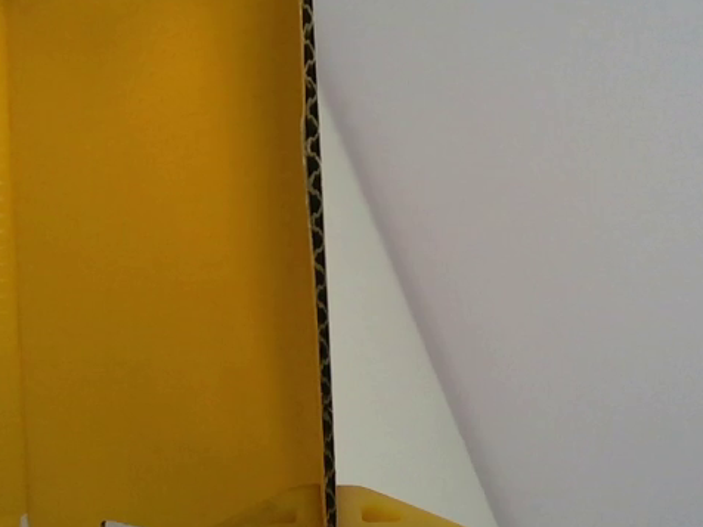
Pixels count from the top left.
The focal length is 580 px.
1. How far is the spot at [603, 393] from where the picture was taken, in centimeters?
Roughly 45.8 cm from the viewpoint.
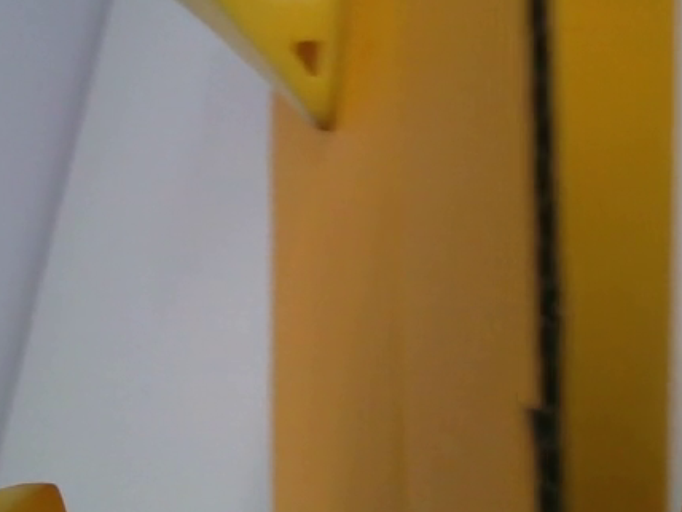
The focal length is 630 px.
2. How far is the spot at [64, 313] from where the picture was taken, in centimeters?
Roughly 51.1 cm from the viewpoint.
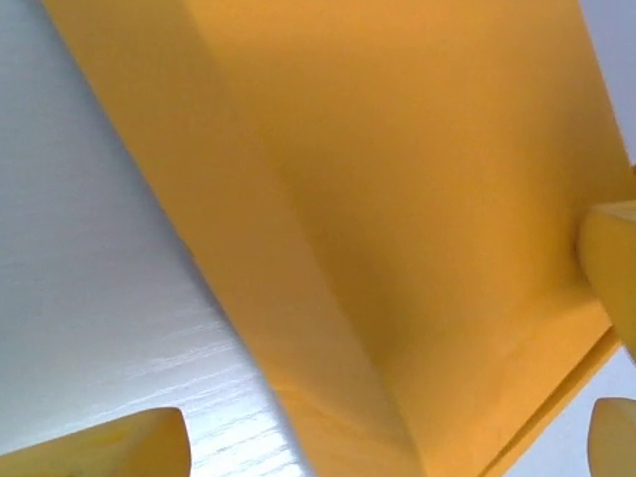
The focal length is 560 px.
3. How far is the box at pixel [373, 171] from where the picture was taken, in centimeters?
Roughly 10.6 cm from the viewpoint.
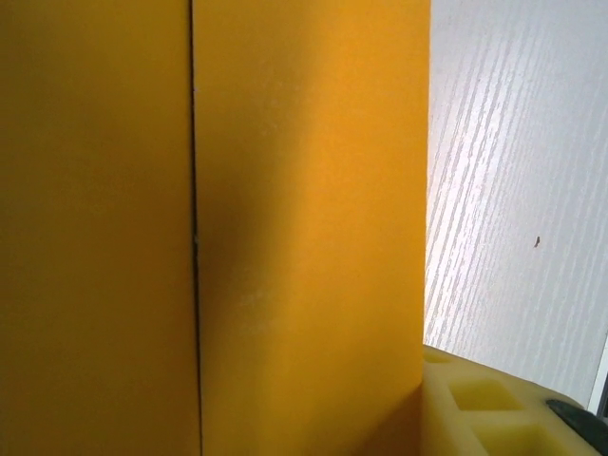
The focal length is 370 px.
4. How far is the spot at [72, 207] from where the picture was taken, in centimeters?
Roughly 6.1 cm from the viewpoint.
